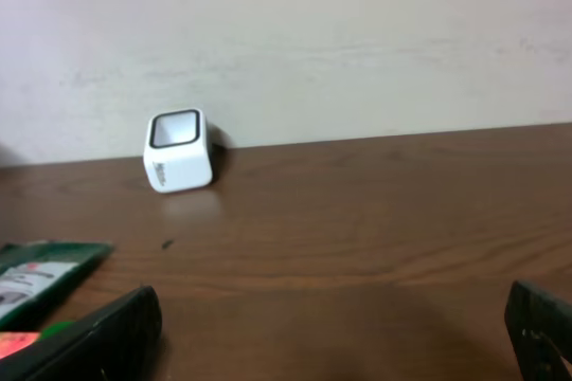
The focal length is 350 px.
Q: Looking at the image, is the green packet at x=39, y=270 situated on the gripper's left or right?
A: Left
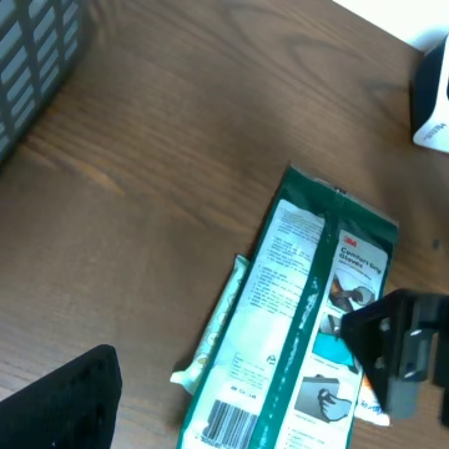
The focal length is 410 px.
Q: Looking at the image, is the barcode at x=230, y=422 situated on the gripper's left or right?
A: Left
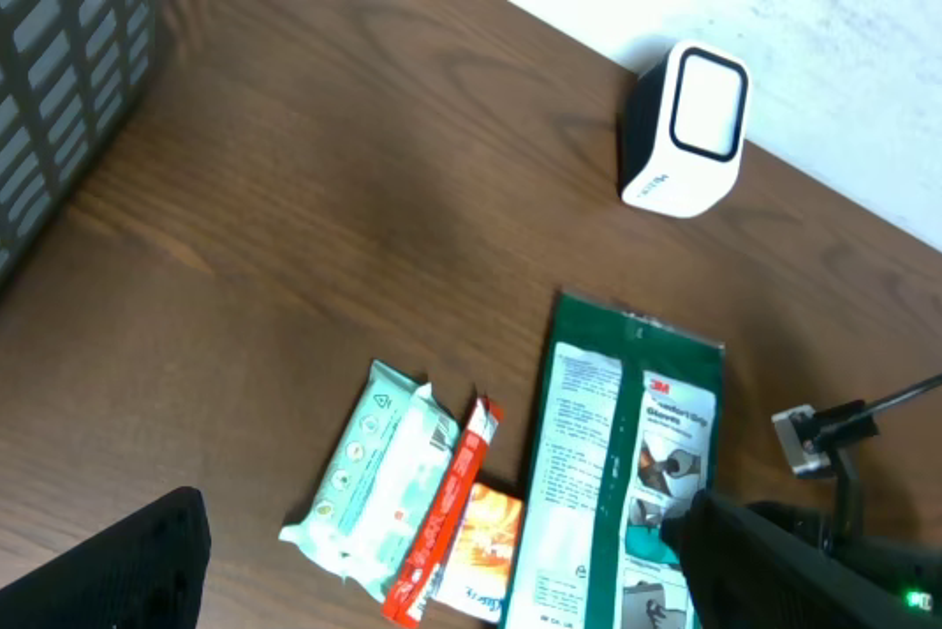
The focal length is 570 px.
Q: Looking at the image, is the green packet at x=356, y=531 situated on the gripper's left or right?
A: Left
